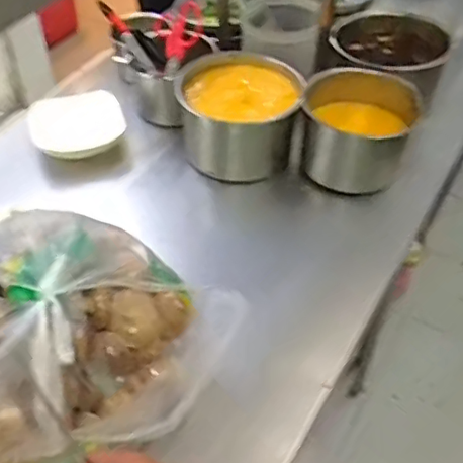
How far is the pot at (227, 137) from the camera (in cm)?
95.9
